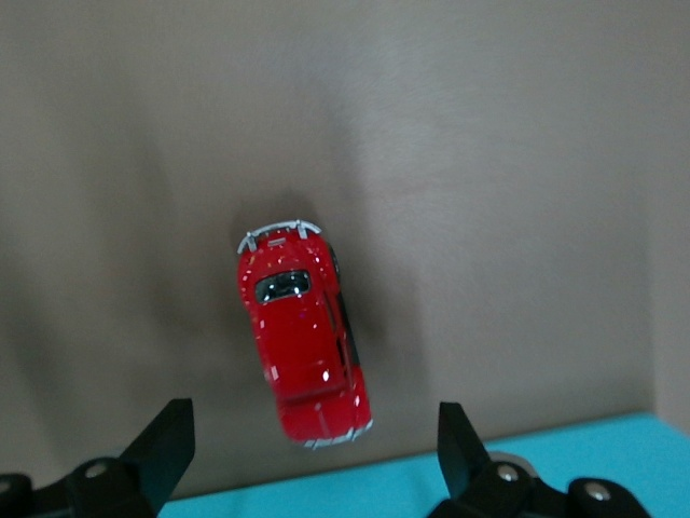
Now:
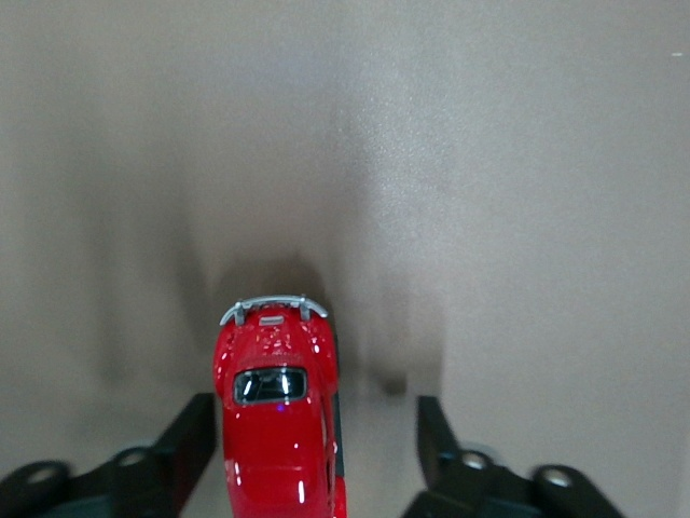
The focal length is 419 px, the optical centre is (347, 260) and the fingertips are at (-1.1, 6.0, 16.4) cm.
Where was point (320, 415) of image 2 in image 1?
[329, 304]
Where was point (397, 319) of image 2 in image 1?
[388, 231]
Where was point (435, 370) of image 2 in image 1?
[428, 270]
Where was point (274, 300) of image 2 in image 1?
[276, 226]
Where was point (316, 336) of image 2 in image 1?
[314, 247]
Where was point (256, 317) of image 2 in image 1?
[265, 243]
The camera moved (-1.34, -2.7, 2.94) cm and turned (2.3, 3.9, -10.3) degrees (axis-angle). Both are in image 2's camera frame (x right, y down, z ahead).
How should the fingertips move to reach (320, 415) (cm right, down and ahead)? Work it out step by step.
Match in image 1: (329, 304)
Lens distortion: small
Without the rotation = (329, 304) rotated by (-2.3, -3.9, 10.3) degrees = (291, 315)
Disparity in y = 315 − 415 = -100 px
Pixels from centre = 315 − 260 = 55 px
Depth = (focal length × move down − pixels from centre × move ahead) ÷ disparity = (419 × (-2.7) − 55 × 2.94) ÷ (-100) = (-1131.3 − 161.7) ÷ (-100) = -1293 ÷ (-100) = 12.9 cm
Right of the camera = (x − centre x) × depth ÷ focal length = (320 − 347) × 12.9 ÷ 419 = -0.8 cm
Down from the camera = (y − centre y) × depth ÷ focal length = (415 − 260) × 12.9 ÷ 419 = 4.8 cm
Offset = (right, down, depth) − fingertips = (-0.8, 4.8, 12.9) − (-1.1, 6.0, 16.4) = (0.3, -1.2, -3.5) cm
If I closed now, would that point be between the fingertips? maybe
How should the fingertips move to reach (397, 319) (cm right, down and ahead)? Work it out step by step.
Match in image 1: (388, 231)
Lens distortion: small
Without the rotation = (388, 231) rotated by (-2.3, -3.9, 10.3) degrees = (362, 253)
Disparity in y = 253 − 319 = -66 px
Pixels from centre = 253 − 260 = -7 px
Depth = (focal length × move down − pixels from centre × move ahead) ÷ disparity = (419 × (-2.7) − (-7) × 2.94) ÷ (-66) = (-1131.3 − (-20.58)) ÷ (-66) = -1110.72 ÷ (-66) = 16.8 cm
Right of the camera = (x − centre x) × depth ÷ focal length = (397 − 347) × 16.8 ÷ 419 = 2.0 cm
Down from the camera = (y − centre y) × depth ÷ focal length = (319 − 260) × 16.8 ÷ 419 = 2.4 cm
Offset = (right, down, depth) − fingertips = (2.0, 2.4, 16.8) − (-1.1, 6.0, 16.4) = (3.1, -3.6, 0.4) cm
If I closed now, would that point be between the fingertips? no
